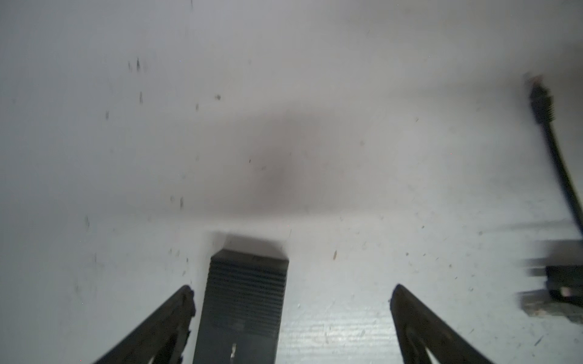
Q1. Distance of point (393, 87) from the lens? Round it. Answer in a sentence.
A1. The scene depth at point (393, 87) is 21 centimeters.

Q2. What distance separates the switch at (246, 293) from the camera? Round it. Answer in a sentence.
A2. The switch at (246, 293) sits 17 centimeters from the camera.

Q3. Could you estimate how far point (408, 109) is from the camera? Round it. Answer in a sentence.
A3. Relative to the camera, point (408, 109) sits at a depth of 21 centimeters.

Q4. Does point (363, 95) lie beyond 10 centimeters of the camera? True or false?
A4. True

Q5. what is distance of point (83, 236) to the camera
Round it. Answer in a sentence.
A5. Looking through the camera, point (83, 236) is about 20 centimeters away.

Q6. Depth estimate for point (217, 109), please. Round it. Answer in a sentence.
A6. Point (217, 109) has a depth from the camera of 22 centimeters.

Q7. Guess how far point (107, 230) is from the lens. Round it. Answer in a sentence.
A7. Point (107, 230) lies at roughly 20 centimeters from the camera.

